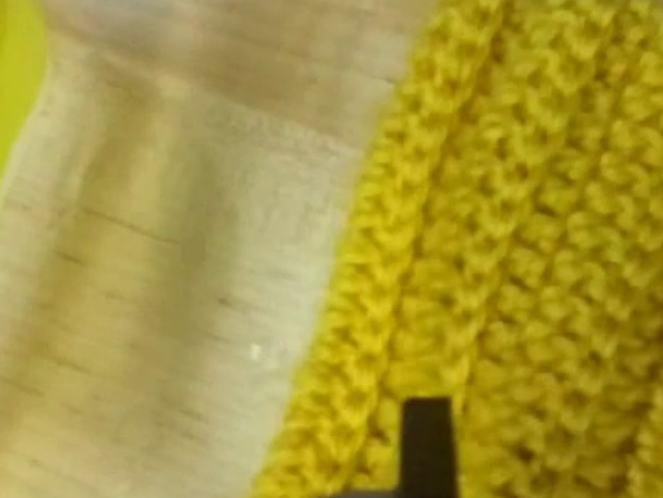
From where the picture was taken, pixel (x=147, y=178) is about 257 millimetres away.
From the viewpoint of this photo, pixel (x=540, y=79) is 219 millimetres away.
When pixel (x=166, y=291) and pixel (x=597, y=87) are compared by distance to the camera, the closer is pixel (x=597, y=87).
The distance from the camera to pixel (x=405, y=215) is 223 millimetres.
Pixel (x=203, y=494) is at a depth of 239 millimetres.
